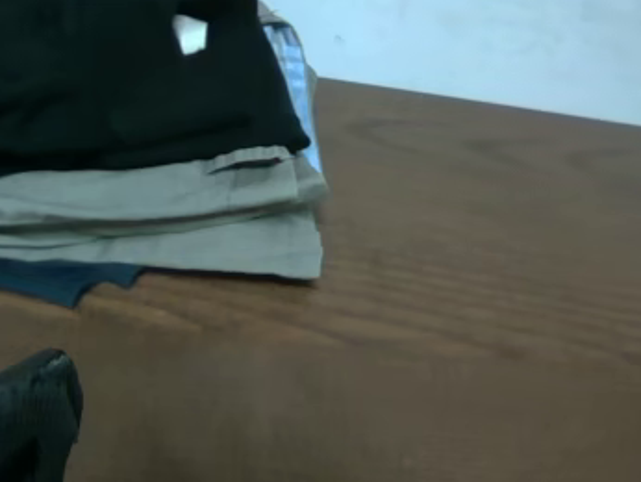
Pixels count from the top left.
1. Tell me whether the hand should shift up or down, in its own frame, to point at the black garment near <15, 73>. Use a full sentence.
To aim directly at the black garment near <15, 73>, the end effector must shift, in its own frame, down.
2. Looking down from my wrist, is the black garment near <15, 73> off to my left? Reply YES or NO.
YES.
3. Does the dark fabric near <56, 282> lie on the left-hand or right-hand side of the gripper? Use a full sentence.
To center on the dark fabric near <56, 282>, the arm must translate left.
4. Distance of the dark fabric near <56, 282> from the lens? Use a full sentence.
From where the picture was taken, the dark fabric near <56, 282> is about 313 mm away.
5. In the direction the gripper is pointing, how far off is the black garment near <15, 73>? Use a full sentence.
Moving straight along its axis, the tool tip reaches the level of the black garment near <15, 73> after 235 mm.
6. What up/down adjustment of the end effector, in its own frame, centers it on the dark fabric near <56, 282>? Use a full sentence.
The up/down offset of the dark fabric near <56, 282> from the tool axis, in the gripper's frame, is 120 mm down.
